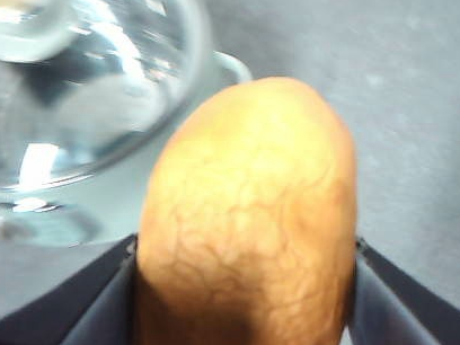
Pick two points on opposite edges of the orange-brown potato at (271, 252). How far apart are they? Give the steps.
Real size ~ 4.5 cm
Opposite edges: (139, 240), (354, 261)
Size in the image = sqrt((354 - 139)**2 + (261 - 240)**2) = 216 px
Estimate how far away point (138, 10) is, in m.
0.44
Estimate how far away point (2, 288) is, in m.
0.45
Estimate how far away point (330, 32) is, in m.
0.53
